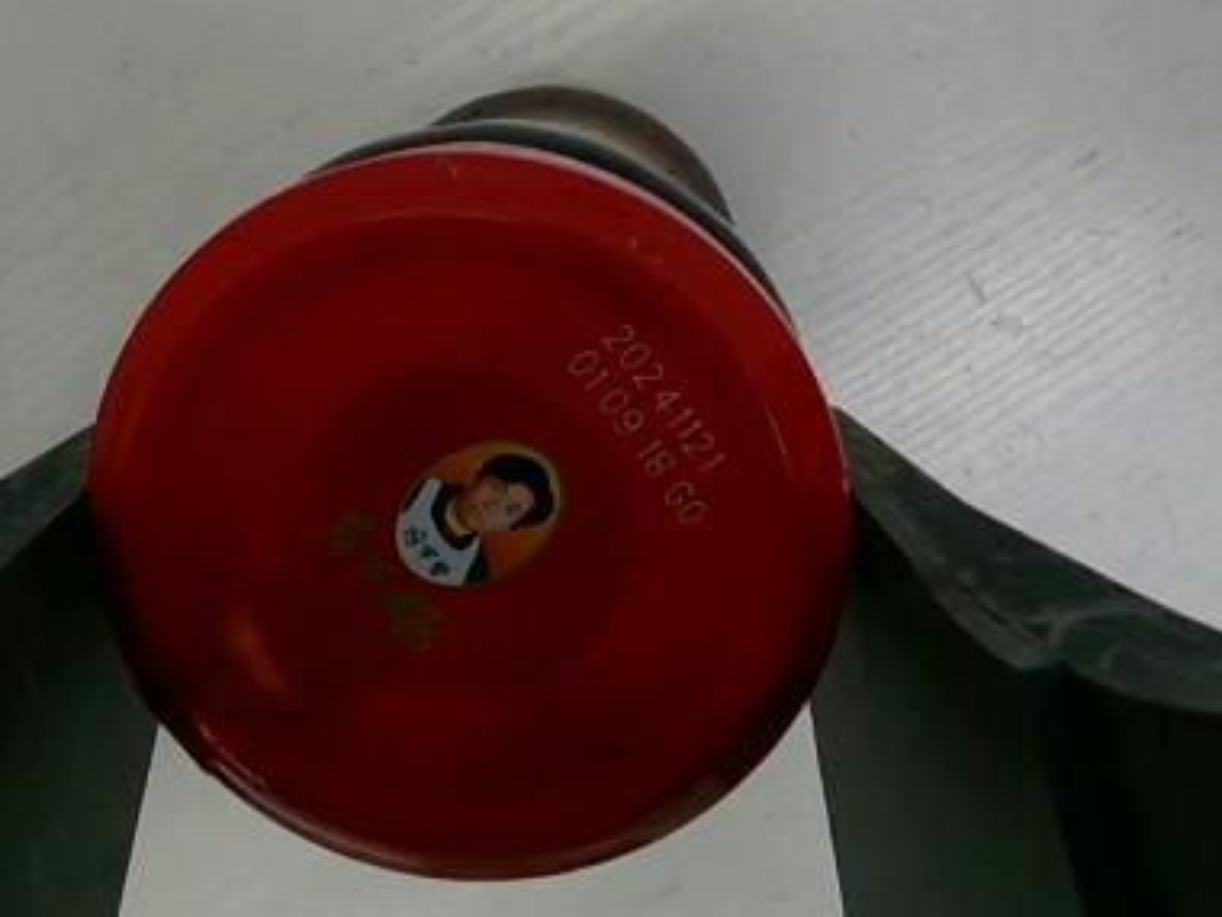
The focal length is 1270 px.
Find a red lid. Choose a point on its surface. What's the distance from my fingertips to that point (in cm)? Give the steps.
Where the fingertips would meet: at (489, 428), depth ≈ 14.9 cm
Red lid: at (471, 468), depth ≈ 11.0 cm
Forward = object depth - fingertip depth = 11.0 - 14.9 = -3.9 cm
Right of the fingertips ≈ 0.0 cm
Down from the fingertips ≈ -0.1 cm
Total distance = sqrt(forward^2 + right^2 + down^2) = sqrt((-3.9)^2 + 0.0^2 + (-0.1)^2) = 3.9 cm
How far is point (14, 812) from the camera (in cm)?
9.8
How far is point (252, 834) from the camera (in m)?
0.269
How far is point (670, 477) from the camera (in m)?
0.107
